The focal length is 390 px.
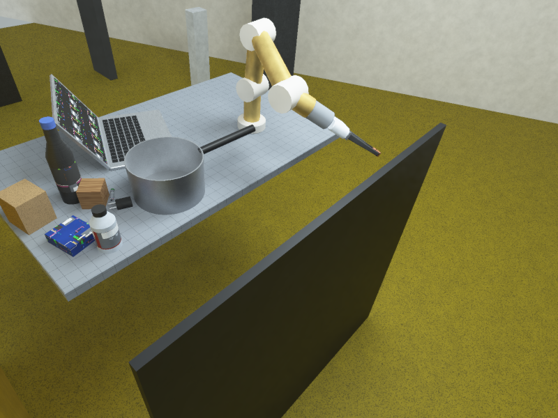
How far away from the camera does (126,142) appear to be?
48.10 inches

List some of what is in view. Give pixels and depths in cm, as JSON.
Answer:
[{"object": "box", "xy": [71, 235], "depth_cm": 89.3}, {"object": "laptop", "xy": [103, 130], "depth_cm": 126.3}, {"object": "plug", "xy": [122, 203], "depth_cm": 100.0}, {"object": "pot", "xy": [171, 165], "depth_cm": 113.4}]

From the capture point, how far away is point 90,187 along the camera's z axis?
98.0 cm

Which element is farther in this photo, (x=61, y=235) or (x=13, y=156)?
(x=13, y=156)

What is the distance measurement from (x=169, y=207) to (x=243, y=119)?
1.598 ft

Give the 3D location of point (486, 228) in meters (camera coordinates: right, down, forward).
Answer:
(1.303, 0.120, 2.421)

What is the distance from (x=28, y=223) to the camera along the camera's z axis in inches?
35.71

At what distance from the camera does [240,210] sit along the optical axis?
93.58 inches

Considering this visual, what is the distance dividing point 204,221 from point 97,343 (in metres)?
0.864

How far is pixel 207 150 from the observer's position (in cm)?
105.2

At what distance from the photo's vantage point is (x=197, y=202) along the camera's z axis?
1.042 metres

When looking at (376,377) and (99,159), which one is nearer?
(99,159)

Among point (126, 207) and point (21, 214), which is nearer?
point (21, 214)

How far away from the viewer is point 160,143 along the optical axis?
1080mm

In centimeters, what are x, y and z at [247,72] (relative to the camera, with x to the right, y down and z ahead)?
(-9.8, -42.9, 121.3)

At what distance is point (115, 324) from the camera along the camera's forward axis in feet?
5.744

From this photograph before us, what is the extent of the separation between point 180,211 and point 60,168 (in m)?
0.301

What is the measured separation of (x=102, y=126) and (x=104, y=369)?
100.1 cm
